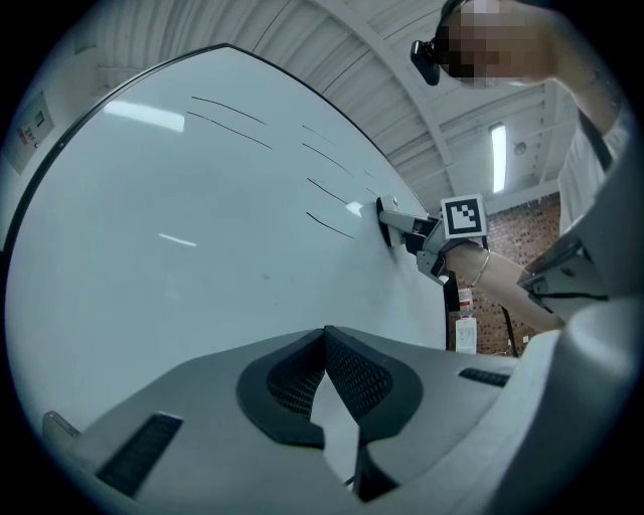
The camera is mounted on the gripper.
Prompt: Now determine: the point at (286,152) or the point at (345,169), which is farther from the camera? Reply in plain English.
Response: Of the point at (286,152) and the point at (345,169), the more distant from the viewpoint is the point at (345,169).

Prompt: How far back from the lens is the point at (339,182)? I need it in centimeters. Reply in plain English.
Response: In camera coordinates, the point at (339,182) has a depth of 24.0 centimetres.

Prompt: At what distance from the camera does the point at (338,318) appear? I need it in centimeters. Reply in plain English.
Response: Along the camera's viewing axis, the point at (338,318) is 17.1 centimetres out.

Prompt: Give an estimate of the distance between the point at (286,152) and the point at (282,314). I need it in centimeters. Reply in plain English.
Response: Going straight from the point at (286,152) to the point at (282,314) covers 19.9 centimetres.

Prompt: What's the z-distance of the point at (370,218) from the camera? I need it in centimeters. Reply in plain English.
Response: Seen from the camera, the point at (370,218) lies at a depth of 28.0 centimetres.

Prompt: Next: depth of the point at (309,178) minus depth of the point at (282,314). I need it in centimeters. Reply in plain English.
Response: Measured from the camera, the point at (309,178) sits behind the point at (282,314) by 6.5 centimetres.

